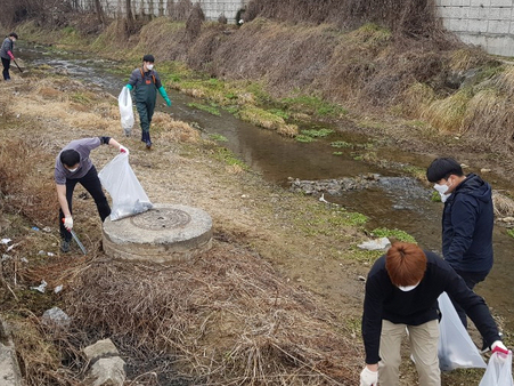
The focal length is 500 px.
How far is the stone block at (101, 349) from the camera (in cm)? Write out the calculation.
Endpoints: (83, 355), (115, 346)
Physical size ≈ 24.9 cm
Apparent size = sqrt((115 - 83)^2 + (355 - 346)^2) = 33 px
Distance = focal length * physical size / apparent size = 500 * 24.9 / 33 = 377.3 cm
